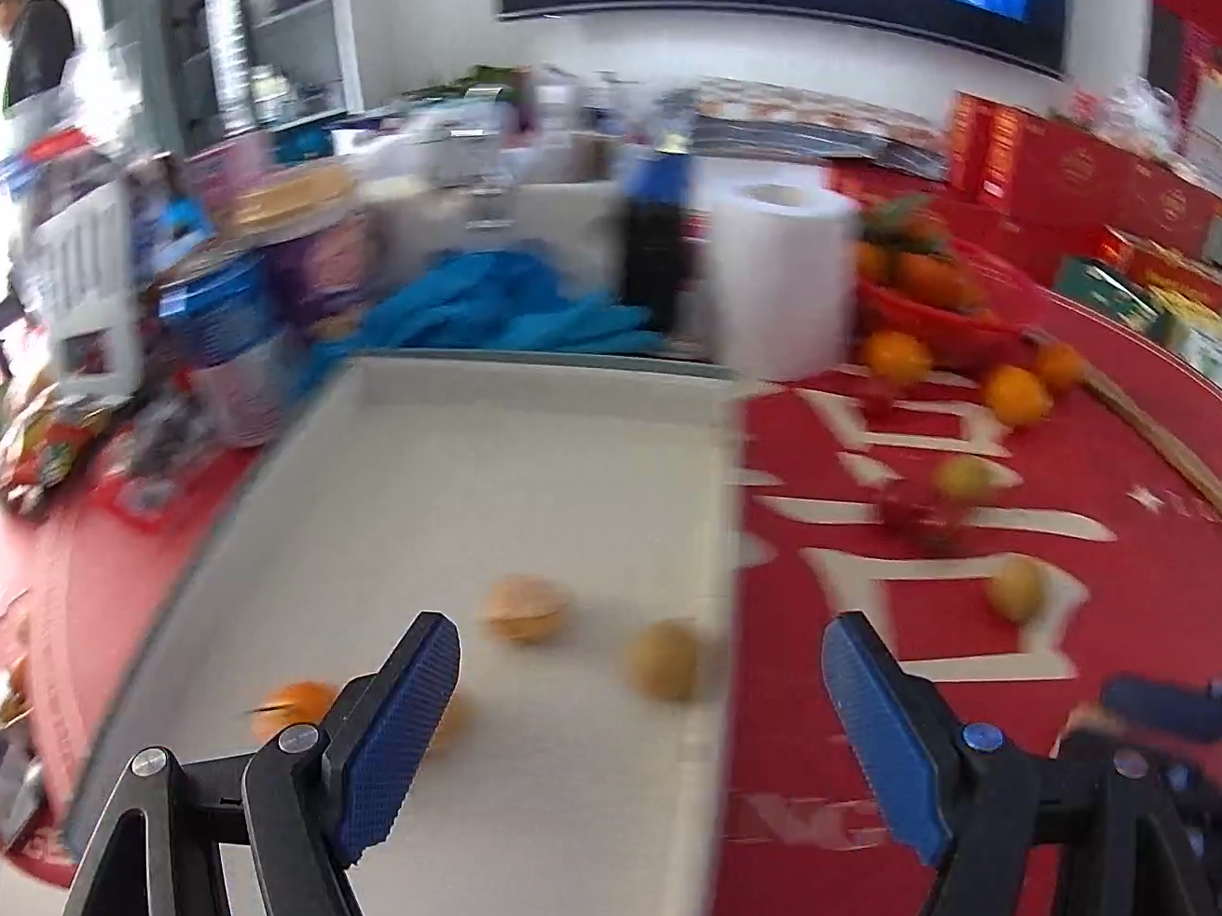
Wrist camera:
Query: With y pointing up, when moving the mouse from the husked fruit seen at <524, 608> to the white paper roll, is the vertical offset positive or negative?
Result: positive
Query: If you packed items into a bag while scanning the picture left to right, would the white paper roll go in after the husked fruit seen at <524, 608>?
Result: yes
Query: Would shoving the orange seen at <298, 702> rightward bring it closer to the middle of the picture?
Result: yes
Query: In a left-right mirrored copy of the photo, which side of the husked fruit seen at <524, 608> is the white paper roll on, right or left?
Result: left
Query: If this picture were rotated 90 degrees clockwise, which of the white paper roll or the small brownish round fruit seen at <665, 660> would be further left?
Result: the small brownish round fruit
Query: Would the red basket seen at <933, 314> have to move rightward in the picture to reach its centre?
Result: no
